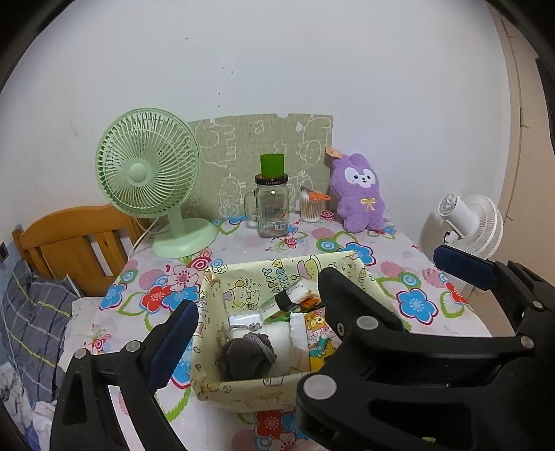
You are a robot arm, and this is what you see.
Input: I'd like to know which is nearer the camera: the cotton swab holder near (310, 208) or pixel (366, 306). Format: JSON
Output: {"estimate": "pixel (366, 306)"}
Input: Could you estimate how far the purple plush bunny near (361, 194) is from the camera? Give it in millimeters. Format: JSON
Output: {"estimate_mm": 487}
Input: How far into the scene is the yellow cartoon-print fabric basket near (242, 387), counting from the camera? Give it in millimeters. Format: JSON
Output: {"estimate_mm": 128}
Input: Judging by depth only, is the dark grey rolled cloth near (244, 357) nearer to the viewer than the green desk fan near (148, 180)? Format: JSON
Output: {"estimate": true}
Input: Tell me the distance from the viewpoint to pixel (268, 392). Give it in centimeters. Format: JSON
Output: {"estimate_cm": 13.1}
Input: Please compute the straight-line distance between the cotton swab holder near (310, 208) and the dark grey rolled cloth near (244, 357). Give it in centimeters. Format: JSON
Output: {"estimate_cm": 42.4}
